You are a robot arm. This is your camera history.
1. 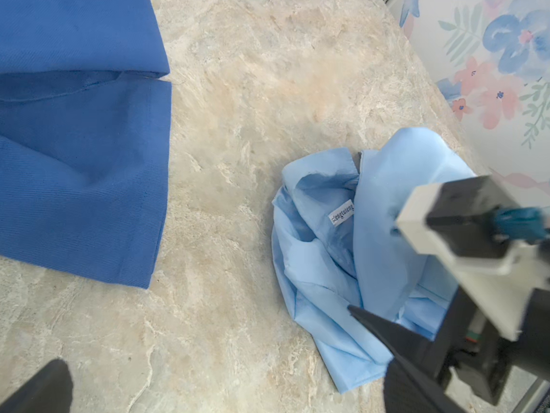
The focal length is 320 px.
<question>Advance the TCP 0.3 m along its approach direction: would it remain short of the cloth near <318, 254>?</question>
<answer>No.</answer>
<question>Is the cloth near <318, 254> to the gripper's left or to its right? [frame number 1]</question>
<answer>Right.</answer>
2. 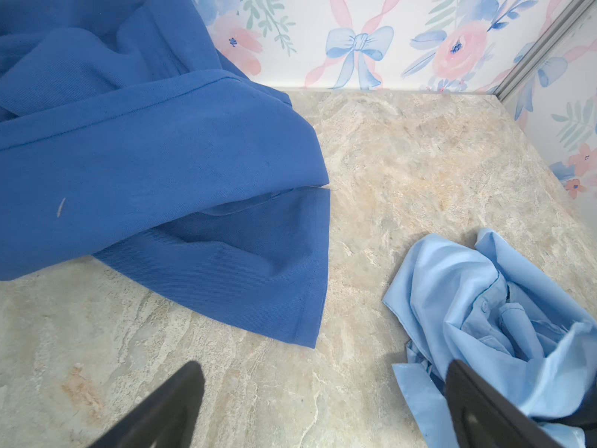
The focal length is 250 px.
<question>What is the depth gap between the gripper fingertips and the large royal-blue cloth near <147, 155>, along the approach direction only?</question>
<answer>Approx. 0.205 m.</answer>
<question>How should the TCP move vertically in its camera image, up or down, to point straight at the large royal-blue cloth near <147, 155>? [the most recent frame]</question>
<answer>Up.</answer>
